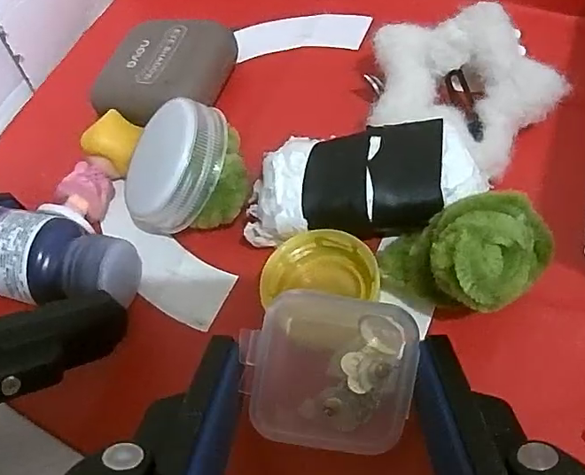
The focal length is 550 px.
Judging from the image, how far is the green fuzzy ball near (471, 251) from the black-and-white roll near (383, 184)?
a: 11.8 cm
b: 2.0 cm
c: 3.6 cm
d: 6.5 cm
c
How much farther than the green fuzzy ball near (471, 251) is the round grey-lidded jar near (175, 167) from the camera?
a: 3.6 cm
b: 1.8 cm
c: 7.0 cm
a
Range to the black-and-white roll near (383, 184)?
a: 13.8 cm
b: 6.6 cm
a
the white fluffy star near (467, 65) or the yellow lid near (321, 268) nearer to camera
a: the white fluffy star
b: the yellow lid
b
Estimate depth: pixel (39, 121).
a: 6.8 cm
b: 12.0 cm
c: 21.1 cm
c
